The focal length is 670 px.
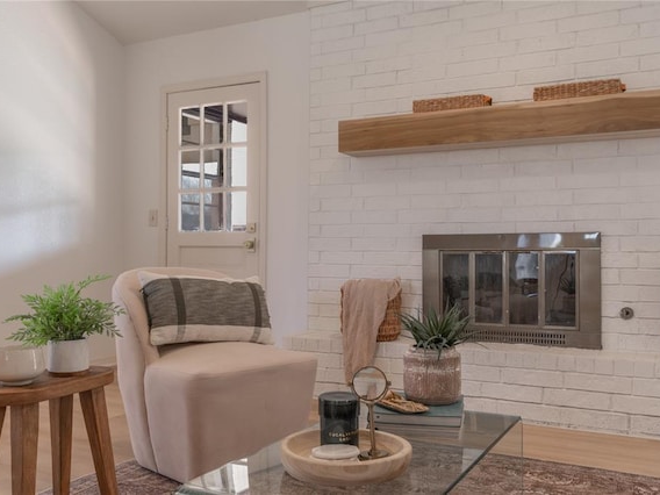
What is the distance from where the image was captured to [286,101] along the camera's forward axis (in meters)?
4.39

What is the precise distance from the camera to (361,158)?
13.4 ft

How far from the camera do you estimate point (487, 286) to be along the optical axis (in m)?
3.74

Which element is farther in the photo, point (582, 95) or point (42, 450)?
point (582, 95)

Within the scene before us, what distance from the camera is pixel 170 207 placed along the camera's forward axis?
483 centimetres

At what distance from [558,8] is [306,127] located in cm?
162

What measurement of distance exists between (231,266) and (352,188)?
41.1 inches

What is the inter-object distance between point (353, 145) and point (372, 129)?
141 millimetres

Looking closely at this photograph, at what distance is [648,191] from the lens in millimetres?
3396

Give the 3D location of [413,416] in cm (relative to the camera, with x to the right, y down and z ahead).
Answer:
(22, 45, 182)

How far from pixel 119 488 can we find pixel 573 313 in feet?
7.83

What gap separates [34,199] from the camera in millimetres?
4264

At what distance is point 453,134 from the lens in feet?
11.8

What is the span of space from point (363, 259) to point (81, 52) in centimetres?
245

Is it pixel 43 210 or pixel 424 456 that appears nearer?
pixel 424 456

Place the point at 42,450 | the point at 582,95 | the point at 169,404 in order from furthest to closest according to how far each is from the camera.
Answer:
1. the point at 582,95
2. the point at 42,450
3. the point at 169,404

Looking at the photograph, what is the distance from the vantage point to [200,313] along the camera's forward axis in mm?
2617

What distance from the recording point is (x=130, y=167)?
5.01 meters

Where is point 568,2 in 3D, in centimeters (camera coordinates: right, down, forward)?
(127, -130, 359)

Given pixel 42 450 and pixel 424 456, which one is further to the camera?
pixel 42 450

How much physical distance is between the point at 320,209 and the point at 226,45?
1386 mm

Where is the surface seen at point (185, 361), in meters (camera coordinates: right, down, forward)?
(-0.51, 0.40, 2.35)

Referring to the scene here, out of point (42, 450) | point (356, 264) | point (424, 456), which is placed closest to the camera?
point (424, 456)
